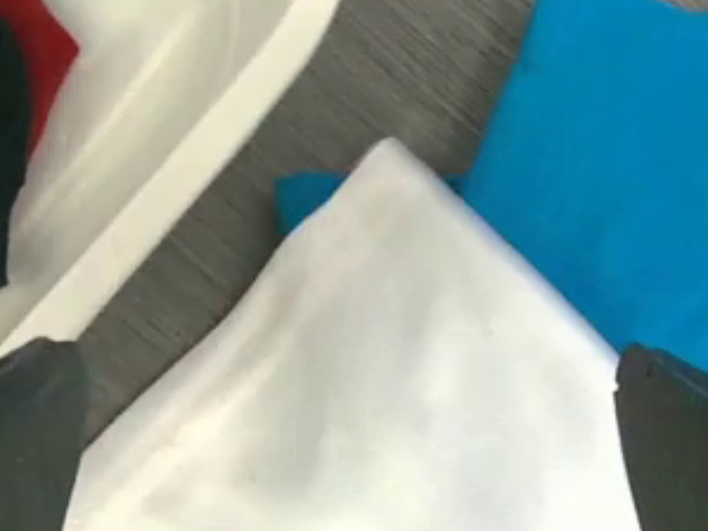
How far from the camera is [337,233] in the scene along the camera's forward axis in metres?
0.240

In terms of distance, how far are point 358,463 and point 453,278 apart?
53mm

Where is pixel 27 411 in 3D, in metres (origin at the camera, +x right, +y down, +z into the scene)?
(-0.044, 0.019, 0.125)

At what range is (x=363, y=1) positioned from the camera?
0.889 ft

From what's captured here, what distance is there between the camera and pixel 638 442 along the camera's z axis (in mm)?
140

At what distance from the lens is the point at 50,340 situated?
144mm

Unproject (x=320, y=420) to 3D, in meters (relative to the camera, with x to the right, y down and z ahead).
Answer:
(-0.008, 0.040, 0.242)

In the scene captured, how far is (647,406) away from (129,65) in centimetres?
16.5

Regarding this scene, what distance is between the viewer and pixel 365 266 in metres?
0.240

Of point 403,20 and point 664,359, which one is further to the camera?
point 403,20

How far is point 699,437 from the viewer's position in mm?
116

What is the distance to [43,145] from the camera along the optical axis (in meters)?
0.240

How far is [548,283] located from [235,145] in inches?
4.03

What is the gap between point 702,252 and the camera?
23.8 centimetres

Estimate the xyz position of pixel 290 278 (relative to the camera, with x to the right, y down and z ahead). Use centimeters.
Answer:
(-1.6, 0.3, 24.2)

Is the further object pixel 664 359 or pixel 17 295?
pixel 17 295

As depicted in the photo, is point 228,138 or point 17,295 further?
point 17,295

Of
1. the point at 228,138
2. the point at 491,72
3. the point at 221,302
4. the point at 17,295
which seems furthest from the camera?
the point at 491,72

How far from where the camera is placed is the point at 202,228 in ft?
0.830

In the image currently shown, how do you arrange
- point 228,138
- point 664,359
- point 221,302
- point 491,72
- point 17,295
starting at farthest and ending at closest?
point 491,72 → point 221,302 → point 17,295 → point 228,138 → point 664,359

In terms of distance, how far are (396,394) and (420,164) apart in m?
0.060

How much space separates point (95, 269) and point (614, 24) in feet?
0.482

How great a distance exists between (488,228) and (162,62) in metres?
0.096
